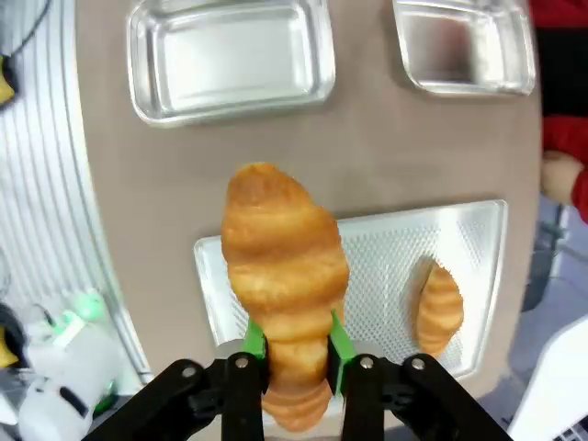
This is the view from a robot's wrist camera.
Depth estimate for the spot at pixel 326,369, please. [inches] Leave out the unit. 4.8
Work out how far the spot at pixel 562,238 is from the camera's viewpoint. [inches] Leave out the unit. 53.1
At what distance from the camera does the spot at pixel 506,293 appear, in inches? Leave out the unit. 17.9
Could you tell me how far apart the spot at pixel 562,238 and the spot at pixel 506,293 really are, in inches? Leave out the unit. 55.2
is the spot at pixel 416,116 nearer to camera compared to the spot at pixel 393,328 yep
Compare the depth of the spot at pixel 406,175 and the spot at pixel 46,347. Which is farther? spot at pixel 46,347
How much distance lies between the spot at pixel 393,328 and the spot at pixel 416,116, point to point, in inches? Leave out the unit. 11.1
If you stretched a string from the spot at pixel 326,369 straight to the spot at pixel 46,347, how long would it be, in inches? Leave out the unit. 22.5
